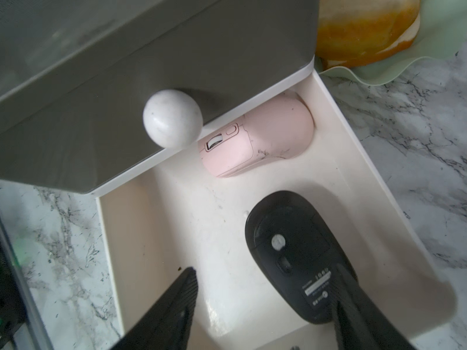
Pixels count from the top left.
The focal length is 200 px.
Question: Please report the left/right offset of the pale green utensil near column 446, row 16 from the gripper. (Unit: m)
Answer: Right 0.217 m

Question: Relative to my fingertips, how far to the side is the glossy black oval mouse near column 294, row 248? (Unit: m)
Answer: Right 0.024 m

Question: In the wrist-mounted camera's picture, how far above or below the tool's aim does the pale green utensil near column 446, row 16 appear? (Unit: m)
Answer: Up 0.136 m

Question: From this vantage point, how far off is the glossy black oval mouse near column 294, row 248? (Unit: m)
Answer: About 0.141 m

